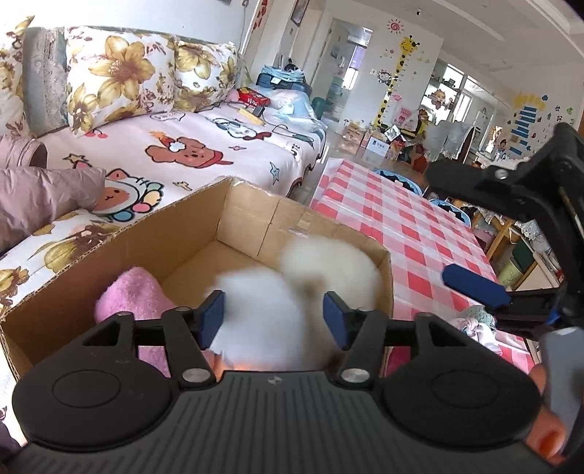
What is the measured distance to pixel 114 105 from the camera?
0.697 metres

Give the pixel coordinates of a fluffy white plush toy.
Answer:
[292,291]

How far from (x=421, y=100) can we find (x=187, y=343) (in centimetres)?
434.5

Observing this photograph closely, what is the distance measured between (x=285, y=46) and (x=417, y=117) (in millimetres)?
2161

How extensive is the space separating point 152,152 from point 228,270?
58.3cm

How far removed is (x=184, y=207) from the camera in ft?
0.860

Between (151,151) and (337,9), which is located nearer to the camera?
(151,151)

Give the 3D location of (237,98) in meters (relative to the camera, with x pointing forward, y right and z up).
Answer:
(1.543, -0.247, 0.834)

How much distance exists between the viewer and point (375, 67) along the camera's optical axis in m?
3.259

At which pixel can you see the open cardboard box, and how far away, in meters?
(255, 218), 0.341 meters

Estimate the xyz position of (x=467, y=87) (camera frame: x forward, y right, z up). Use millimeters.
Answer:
(3520, 3498, 2663)

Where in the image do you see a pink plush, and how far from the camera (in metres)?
[131,295], 0.174 metres

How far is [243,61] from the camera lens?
5.302ft

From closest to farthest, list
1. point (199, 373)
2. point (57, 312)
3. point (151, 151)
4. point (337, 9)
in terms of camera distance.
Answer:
point (199, 373)
point (57, 312)
point (151, 151)
point (337, 9)

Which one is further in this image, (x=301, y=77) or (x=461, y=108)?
(x=461, y=108)

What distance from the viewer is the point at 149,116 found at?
89.4 centimetres

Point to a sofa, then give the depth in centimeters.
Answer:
(182, 145), 84.4 centimeters

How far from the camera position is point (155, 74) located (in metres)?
0.806

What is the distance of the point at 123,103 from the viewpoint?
2.383 ft

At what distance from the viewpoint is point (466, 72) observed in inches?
120.40

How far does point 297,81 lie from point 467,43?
2.950m

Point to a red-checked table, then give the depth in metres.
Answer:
(401, 226), 0.624 metres
